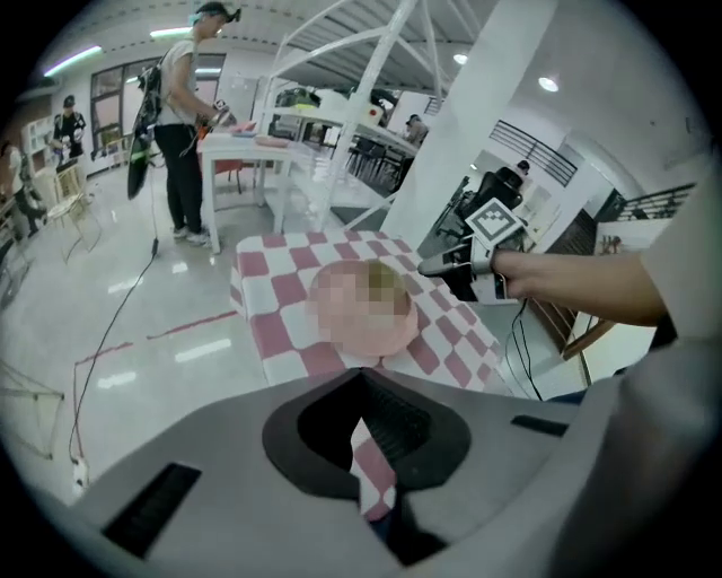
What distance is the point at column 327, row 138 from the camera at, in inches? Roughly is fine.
177 inches
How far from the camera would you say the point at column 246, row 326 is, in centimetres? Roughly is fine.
85 centimetres
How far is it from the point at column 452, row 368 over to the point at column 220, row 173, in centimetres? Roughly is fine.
254 centimetres
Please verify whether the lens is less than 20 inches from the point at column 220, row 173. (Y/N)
N
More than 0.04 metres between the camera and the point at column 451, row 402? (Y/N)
Y
